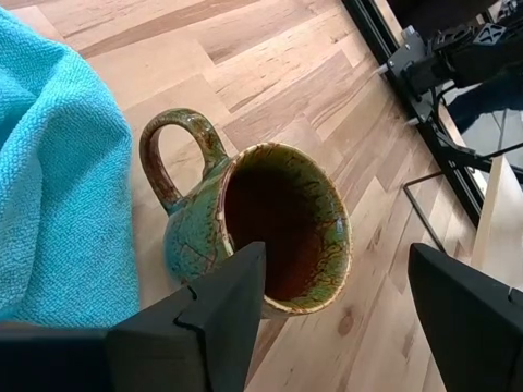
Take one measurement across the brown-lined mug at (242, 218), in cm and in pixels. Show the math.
Actual span ≈ 14.2 cm
Opposite edges: (150, 184), (350, 258)
Span in the image = √((350 - 150)² + (258 - 184)²) = 213 px
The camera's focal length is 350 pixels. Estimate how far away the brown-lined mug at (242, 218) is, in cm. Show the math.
Depth = focal length · actual span / span in the image = 350 · 14.2 / 213 = 23.3 cm
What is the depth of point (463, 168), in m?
0.688
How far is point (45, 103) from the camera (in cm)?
19.2
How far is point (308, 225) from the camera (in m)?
0.255
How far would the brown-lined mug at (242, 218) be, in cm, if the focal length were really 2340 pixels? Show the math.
Depth = focal length · actual span / span in the image = 2340 · 14.2 / 213 = 156.0 cm
